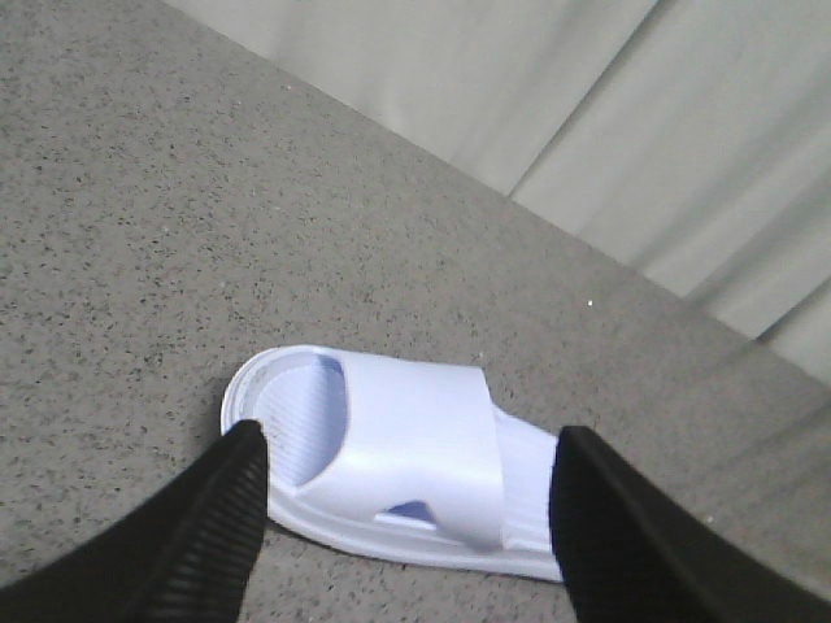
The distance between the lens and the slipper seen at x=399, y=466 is 28 cm.
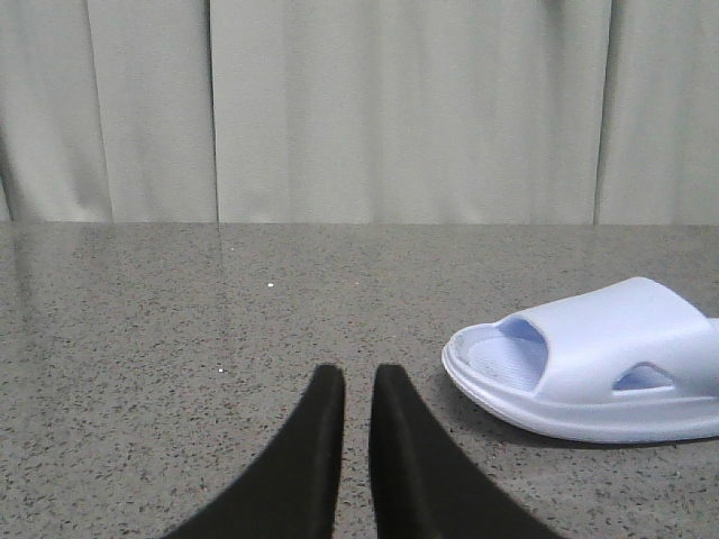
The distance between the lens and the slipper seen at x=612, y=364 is 27 cm.
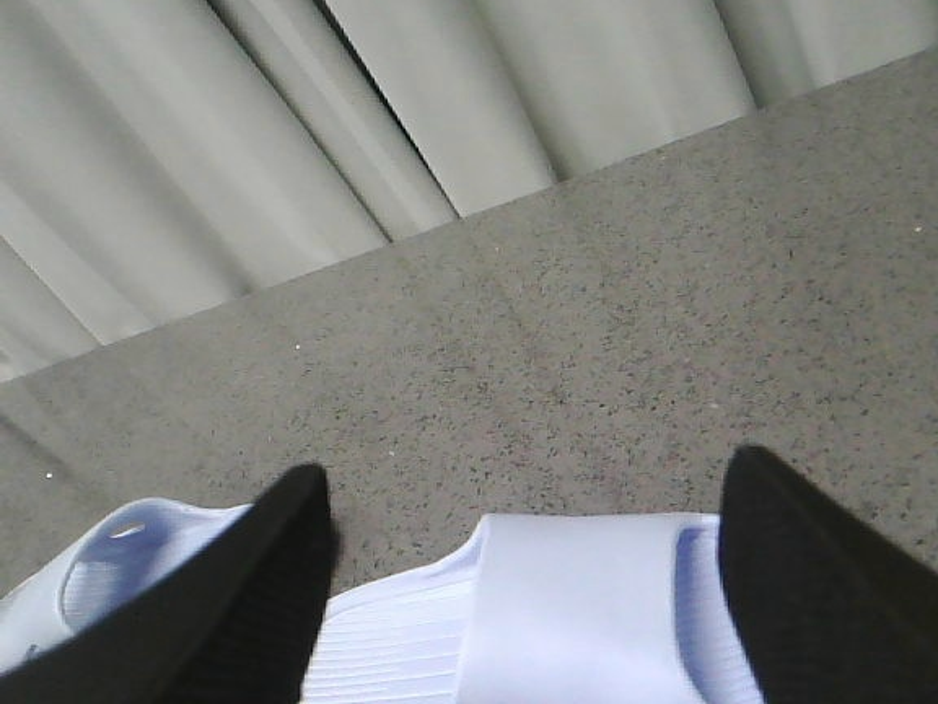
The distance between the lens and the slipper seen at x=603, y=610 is 28 cm.
